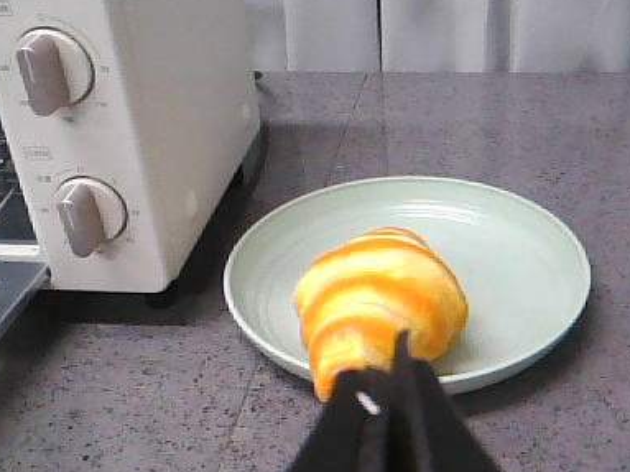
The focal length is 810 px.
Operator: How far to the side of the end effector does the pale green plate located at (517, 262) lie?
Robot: 3.1 in right.
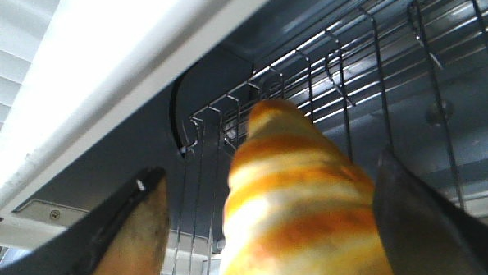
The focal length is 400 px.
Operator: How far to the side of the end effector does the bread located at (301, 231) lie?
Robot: 0.4 in right.
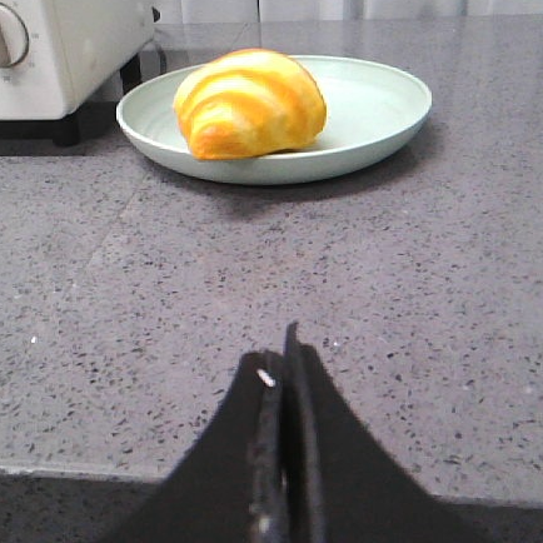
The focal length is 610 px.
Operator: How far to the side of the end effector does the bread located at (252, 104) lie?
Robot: 0.5 in left.
